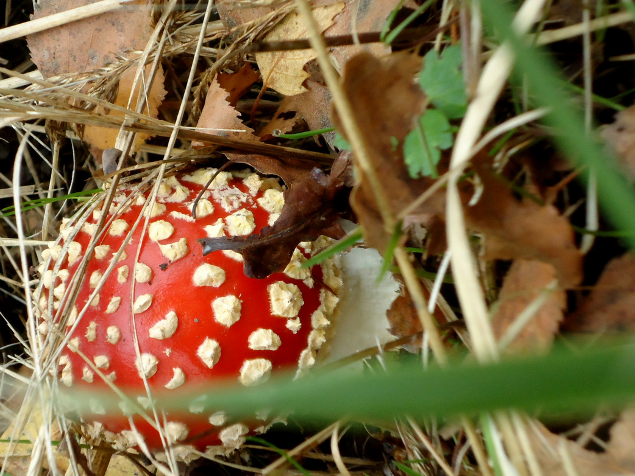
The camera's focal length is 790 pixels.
I need to know which is nearer the camera, the fly agaric mushroom seen at <181, 303> or the brown dried leaf seen at <495, 203>.
the brown dried leaf

I need to know which is nearer the camera, the curled brown leaf seen at <294, 221> or the blade of grass crossing mushroom seen at <356, 137>.
the blade of grass crossing mushroom

I need to know which is nearer the camera, pixel <312, 209> or pixel <478, 95>.
pixel <478, 95>

I need to know which is nearer the camera, the small green plant seen at <440, 110> or pixel <326, 192>.
the small green plant seen at <440, 110>

Please compute the straight-line distance between the blade of grass crossing mushroom seen at <356, 137> and the small green plant seen at <440, 110>.
roughly 0.7 inches

What is the distance between the camera and pixel <247, 347>?
roughly 7.0 inches

